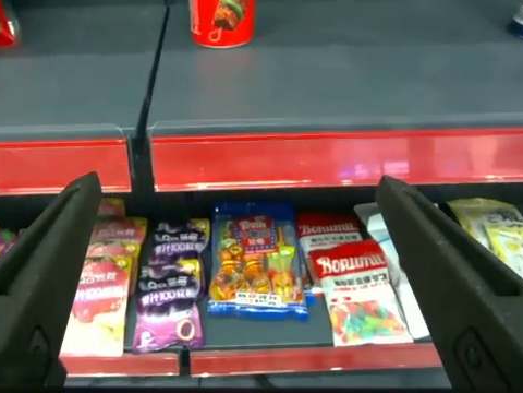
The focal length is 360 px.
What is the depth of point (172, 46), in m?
0.365
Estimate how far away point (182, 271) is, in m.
0.629
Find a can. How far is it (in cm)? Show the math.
Position in the image: (220, 16)
Endpoints: (191, 24), (253, 24)
Size in the image = 253 - 191 = 62 px
True size ≈ 6.3 cm
Distance from the camera = focal length × true size / size in the image = 360 × 6.3 / 62 = 36.6 cm
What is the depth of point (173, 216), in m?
0.728
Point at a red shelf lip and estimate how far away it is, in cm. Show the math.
Position in the image: (446, 156)
Endpoints: (357, 131), (358, 185)
Size in the image = √((358 - 357)² + (185 - 131)²) = 54 px
True size ≈ 4.0 cm
Distance from the camera = focal length × true size / size in the image = 360 × 4.0 / 54 = 26.7 cm
